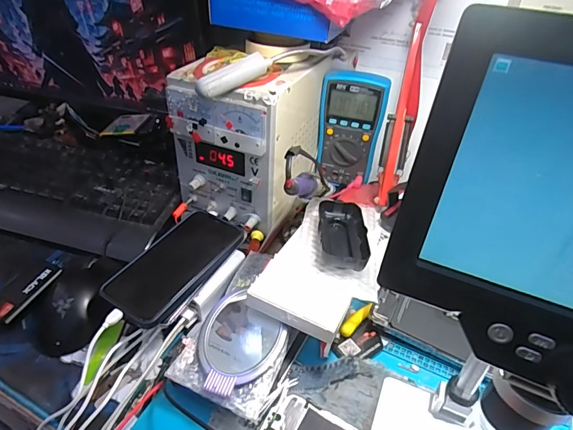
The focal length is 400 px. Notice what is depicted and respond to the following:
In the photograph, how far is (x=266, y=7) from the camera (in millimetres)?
461

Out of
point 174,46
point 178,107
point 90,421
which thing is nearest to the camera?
point 90,421

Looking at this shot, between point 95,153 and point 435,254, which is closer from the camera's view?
point 435,254

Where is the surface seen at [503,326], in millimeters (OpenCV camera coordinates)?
(94, 49, 179)

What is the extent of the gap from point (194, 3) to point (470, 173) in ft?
1.545

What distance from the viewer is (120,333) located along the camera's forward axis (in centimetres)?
43.0

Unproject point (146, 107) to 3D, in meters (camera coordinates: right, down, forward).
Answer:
(-0.233, -0.179, 0.654)

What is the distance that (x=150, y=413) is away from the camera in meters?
0.369

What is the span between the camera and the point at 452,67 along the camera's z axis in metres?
0.151

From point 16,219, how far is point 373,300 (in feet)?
1.651

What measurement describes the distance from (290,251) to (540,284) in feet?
1.020

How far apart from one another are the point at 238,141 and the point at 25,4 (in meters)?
0.444

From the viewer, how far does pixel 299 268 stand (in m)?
0.435

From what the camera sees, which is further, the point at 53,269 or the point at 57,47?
the point at 57,47

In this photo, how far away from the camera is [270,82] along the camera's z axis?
1.495 feet

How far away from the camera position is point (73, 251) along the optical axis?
524mm

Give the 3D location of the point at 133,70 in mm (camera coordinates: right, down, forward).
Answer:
(-240, -226, 615)

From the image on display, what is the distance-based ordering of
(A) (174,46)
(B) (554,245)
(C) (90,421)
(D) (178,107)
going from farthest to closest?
(A) (174,46) > (D) (178,107) > (C) (90,421) > (B) (554,245)

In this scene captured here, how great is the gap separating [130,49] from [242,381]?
501 mm

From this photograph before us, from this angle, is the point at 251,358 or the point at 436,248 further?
the point at 251,358

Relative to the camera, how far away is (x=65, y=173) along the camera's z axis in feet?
2.031

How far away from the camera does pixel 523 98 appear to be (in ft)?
0.489

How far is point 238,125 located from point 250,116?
0.021 metres
